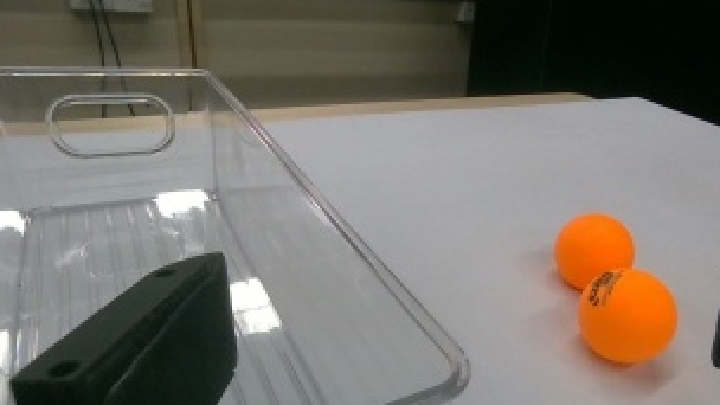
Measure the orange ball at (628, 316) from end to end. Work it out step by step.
Actual span ≈ 3.8 cm
Edges: (579, 316), (676, 316)
Apparent span = 676 − 579 = 97 px
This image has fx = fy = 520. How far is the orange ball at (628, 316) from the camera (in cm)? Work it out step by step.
Depth = focal length × actual span ÷ apparent span = 520 × 3.8 ÷ 97 = 20.4 cm
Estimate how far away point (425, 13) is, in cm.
170.0
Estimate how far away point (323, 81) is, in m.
1.631
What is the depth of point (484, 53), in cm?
144.4
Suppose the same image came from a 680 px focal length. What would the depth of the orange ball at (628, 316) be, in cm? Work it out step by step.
Depth = focal length × actual span ÷ apparent span = 680 × 3.8 ÷ 97 = 26.6 cm
